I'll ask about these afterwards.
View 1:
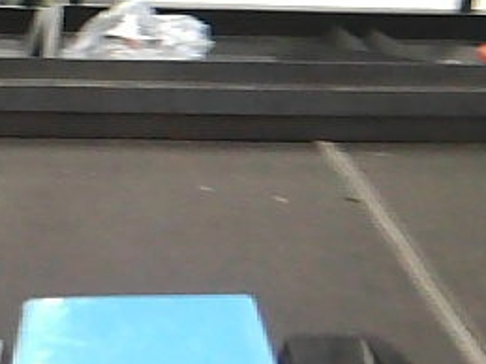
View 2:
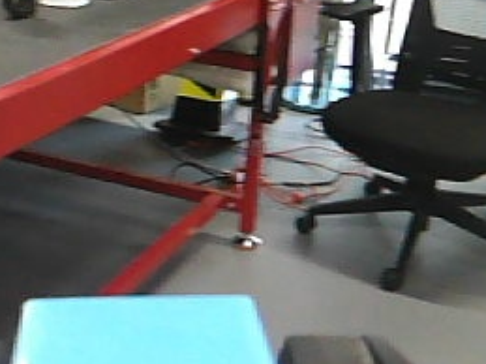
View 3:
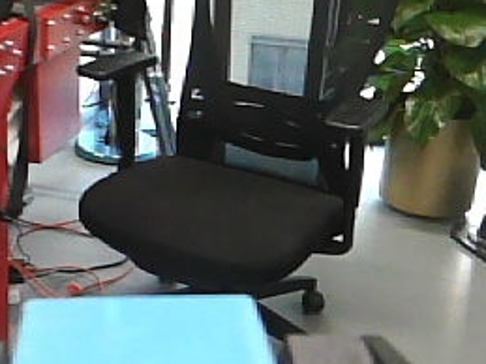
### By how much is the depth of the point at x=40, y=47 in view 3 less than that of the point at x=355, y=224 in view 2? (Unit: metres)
0.85 m

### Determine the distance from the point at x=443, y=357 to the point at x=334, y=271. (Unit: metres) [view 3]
0.42 m

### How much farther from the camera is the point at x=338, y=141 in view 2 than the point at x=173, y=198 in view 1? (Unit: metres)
1.29 m

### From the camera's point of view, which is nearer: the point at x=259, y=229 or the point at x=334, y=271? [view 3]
the point at x=259, y=229

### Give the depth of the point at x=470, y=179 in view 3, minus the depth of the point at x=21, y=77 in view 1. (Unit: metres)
1.24 m

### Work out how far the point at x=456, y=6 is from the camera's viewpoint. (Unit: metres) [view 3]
2.39 m

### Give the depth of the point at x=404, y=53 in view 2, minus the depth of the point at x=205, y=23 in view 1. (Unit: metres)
0.57 m

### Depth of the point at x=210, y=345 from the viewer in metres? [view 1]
0.10 m

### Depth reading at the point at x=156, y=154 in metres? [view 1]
1.21 m

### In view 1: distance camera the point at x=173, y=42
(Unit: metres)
1.82 m

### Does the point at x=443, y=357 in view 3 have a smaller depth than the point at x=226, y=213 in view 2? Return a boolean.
true

